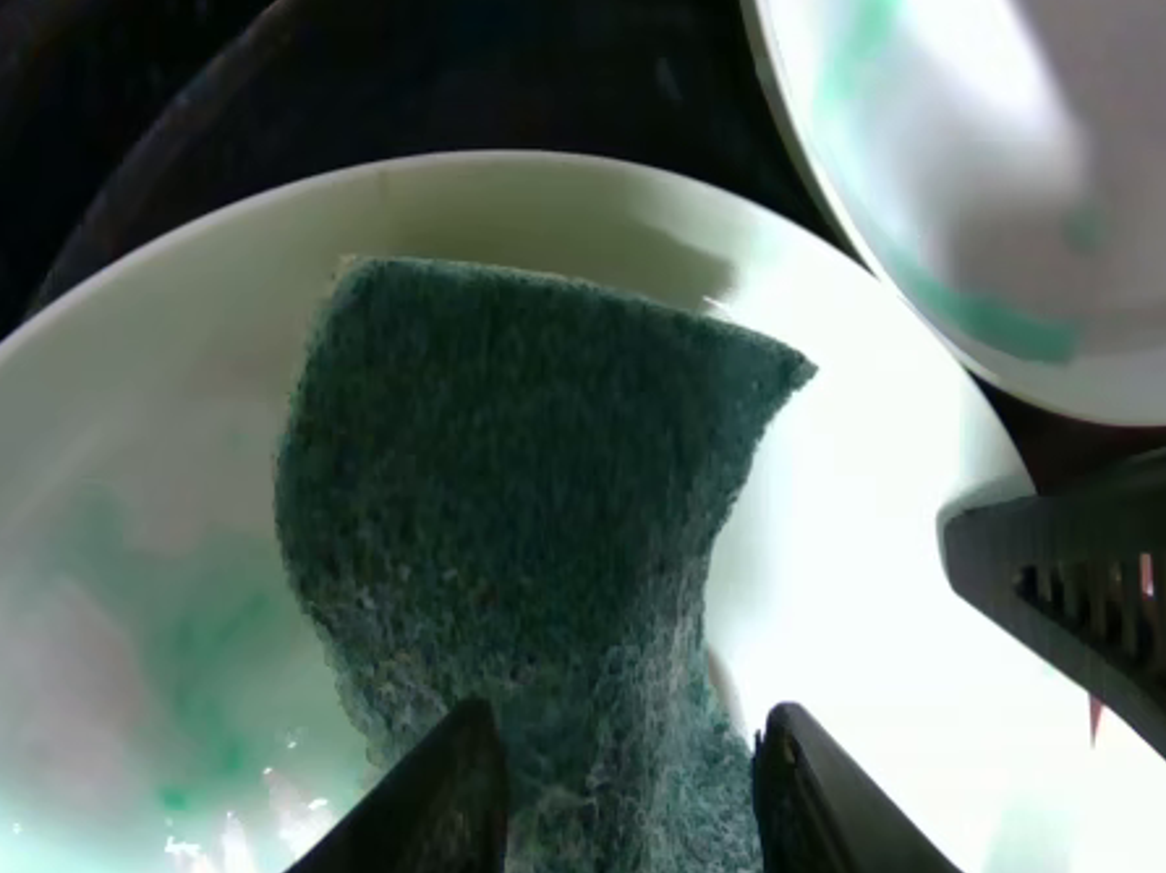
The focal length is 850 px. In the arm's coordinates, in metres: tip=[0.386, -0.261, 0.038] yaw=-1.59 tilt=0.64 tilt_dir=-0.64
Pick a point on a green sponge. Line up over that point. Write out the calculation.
Green sponge: at (524, 550)
Spot straight below the gripper: (550, 694)
Gap right in the picture ≈ -0.005 m
Gap up in the picture ≈ 0.020 m
Picture right, in the arm's axes = (cos(yaw), sin(yaw)) = (cos(-1.59), sin(-1.59)) = (-0.019, -1.000)
Picture up, in the arm's axes = (-sin(yaw), cos(yaw)) = (1.000, -0.019)
Move = gap right × picture right + gap up × picture up = -0.005 × (-0.019, -1.000) + 0.020 × (1.000, -0.019) = (0.020, 0.005) m
Goal = tip + move = (0.386, -0.261) + (0.020, 0.005) = (0.406, -0.256) m
Length of the move = √(0.020² + 0.005²) = 0.021 m
Lined up before the move (within 0.02 m)? 0.021 ≥ 0.02, so no
